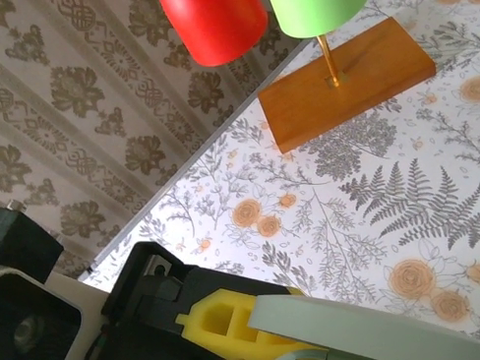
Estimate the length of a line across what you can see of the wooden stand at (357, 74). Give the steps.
Actual size: about 20.9 cm
Endpoints: (268, 121), (416, 44)
Apparent size = sqrt((416 - 268)^2 + (121 - 44)^2) = 167 px
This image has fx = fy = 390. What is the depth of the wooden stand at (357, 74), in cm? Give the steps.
Distance = focal length * actual size / apparent size = 390 * 20.9 / 167 = 48.8 cm
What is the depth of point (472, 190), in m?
0.381
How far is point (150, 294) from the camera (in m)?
0.139
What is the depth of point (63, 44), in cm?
46.8
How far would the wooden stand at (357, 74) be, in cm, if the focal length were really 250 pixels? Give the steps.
Distance = focal length * actual size / apparent size = 250 * 20.9 / 167 = 31.3 cm
